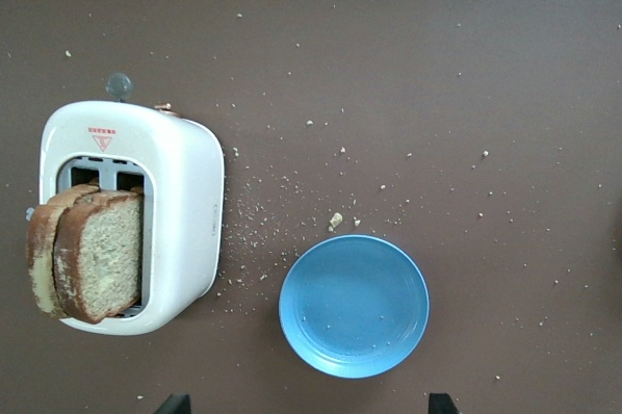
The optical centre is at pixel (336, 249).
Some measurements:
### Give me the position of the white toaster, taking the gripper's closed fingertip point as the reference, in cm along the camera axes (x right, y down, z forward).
[-13.7, -10.8, 23.4]

